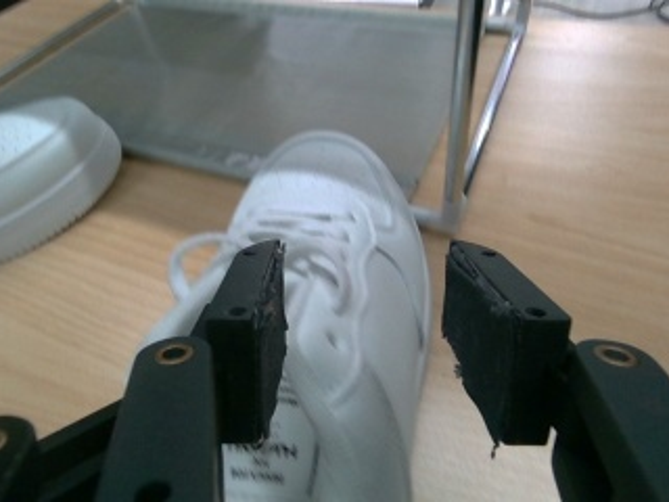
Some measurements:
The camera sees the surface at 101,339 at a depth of 25 centimetres.
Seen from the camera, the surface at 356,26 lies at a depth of 45 centimetres.
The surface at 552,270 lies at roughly 25 centimetres from the camera.
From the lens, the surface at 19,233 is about 29 centimetres away.
